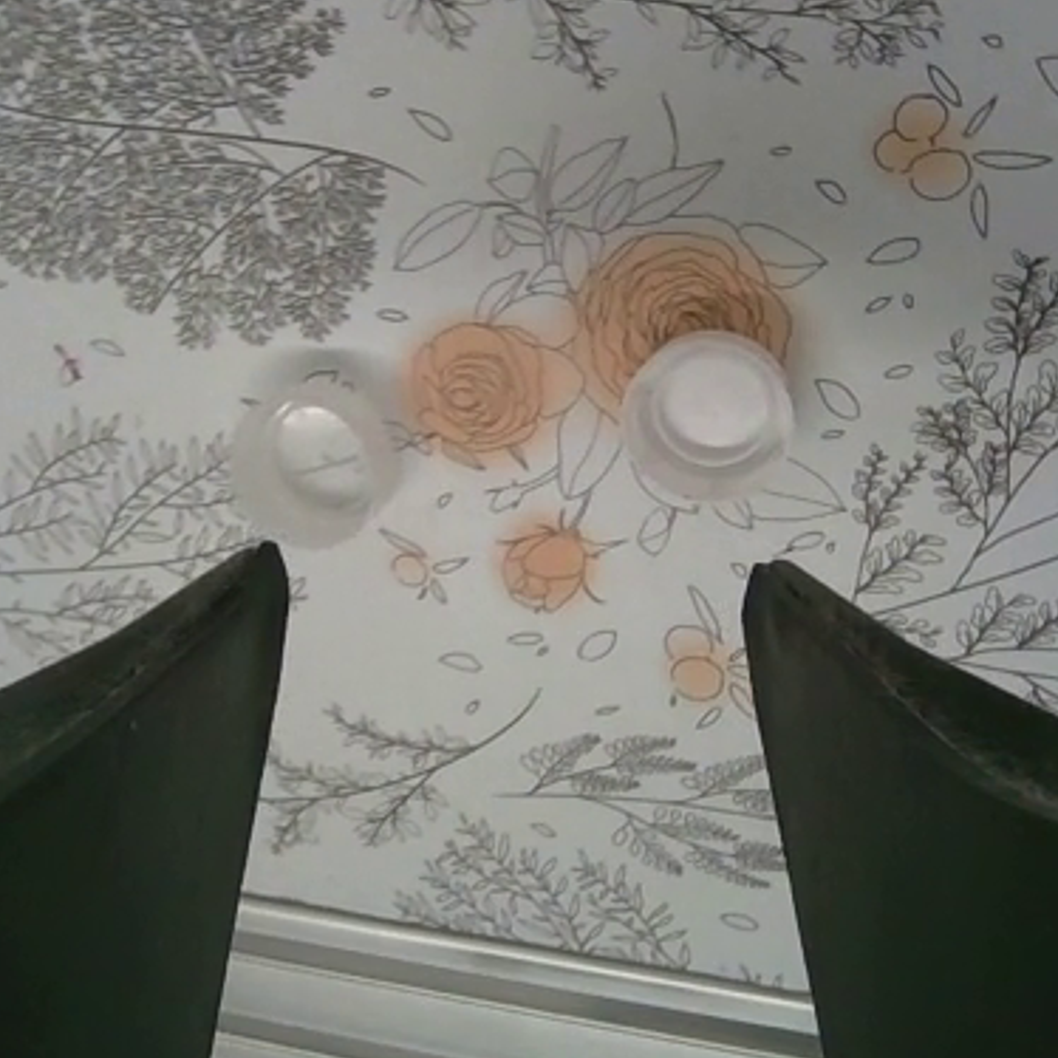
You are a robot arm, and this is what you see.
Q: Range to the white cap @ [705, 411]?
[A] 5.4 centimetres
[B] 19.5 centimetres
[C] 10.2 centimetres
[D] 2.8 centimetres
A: B
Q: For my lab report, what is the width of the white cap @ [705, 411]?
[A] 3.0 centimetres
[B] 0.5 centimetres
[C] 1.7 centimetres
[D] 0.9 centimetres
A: A
